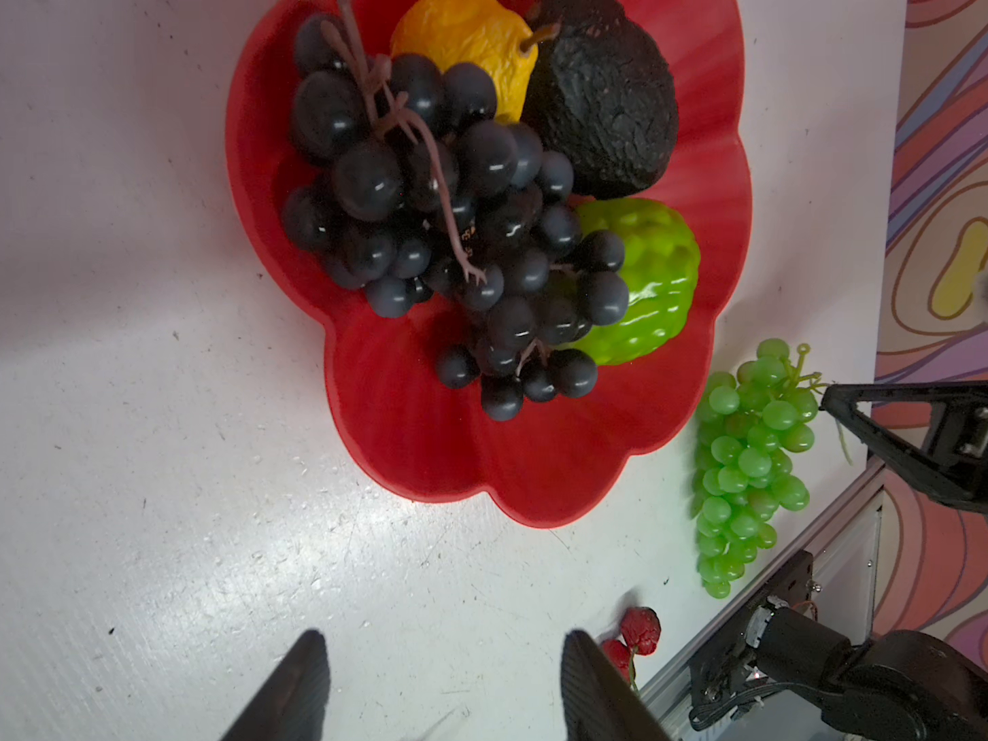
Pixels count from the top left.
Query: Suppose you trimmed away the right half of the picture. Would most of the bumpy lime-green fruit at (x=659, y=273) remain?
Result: no
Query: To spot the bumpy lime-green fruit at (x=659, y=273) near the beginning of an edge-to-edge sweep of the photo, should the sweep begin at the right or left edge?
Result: right
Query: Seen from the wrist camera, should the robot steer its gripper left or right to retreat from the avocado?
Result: left
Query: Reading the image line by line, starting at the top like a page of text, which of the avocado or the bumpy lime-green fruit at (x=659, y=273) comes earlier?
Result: the avocado
